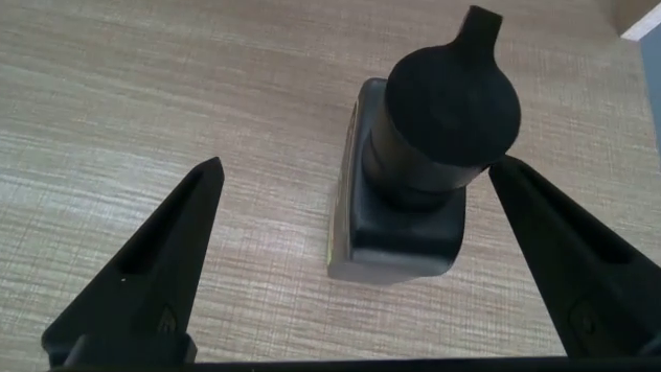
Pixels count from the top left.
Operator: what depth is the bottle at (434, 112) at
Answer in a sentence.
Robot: I'd say 7.2 centimetres.
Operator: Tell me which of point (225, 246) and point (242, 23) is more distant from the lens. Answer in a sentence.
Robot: Point (242, 23) is deeper.
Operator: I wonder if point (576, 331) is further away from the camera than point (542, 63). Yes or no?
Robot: no
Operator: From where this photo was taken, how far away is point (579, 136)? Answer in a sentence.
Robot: It's roughly 23.7 centimetres from the lens.
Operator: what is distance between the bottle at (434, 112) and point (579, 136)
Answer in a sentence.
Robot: It comes to 22.5 centimetres.
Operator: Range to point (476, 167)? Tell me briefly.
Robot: About 7.0 centimetres from the camera.
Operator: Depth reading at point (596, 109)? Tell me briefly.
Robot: Depth: 24.6 centimetres.
